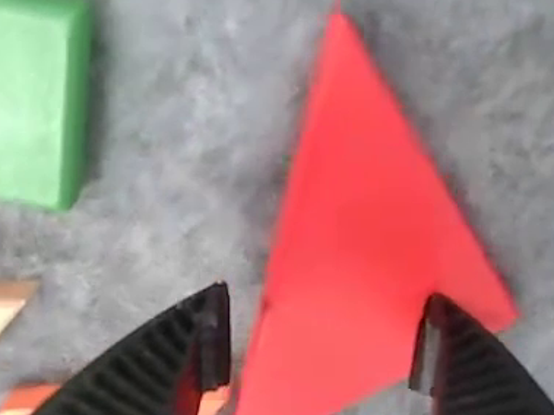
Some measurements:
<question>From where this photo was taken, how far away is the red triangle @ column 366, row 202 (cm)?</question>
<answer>11.6</answer>
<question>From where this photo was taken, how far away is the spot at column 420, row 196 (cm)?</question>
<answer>11.5</answer>
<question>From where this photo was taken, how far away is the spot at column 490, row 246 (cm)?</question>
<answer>11.9</answer>
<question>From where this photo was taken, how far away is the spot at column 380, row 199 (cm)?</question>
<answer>11.5</answer>
